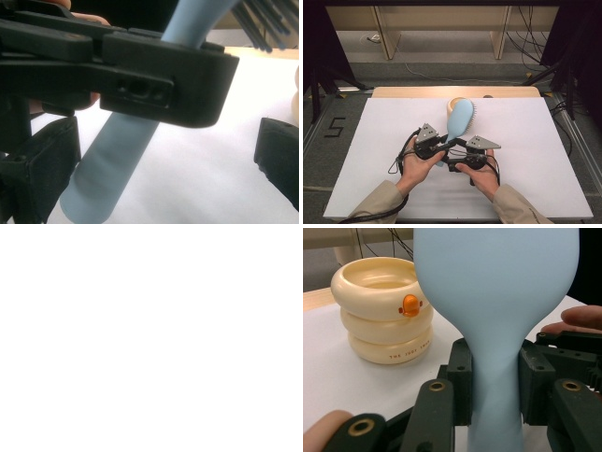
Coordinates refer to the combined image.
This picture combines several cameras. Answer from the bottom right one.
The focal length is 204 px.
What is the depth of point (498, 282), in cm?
8.1
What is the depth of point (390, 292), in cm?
19.0
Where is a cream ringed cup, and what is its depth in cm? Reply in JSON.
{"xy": [381, 316], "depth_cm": 19.4}
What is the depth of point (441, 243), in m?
0.077
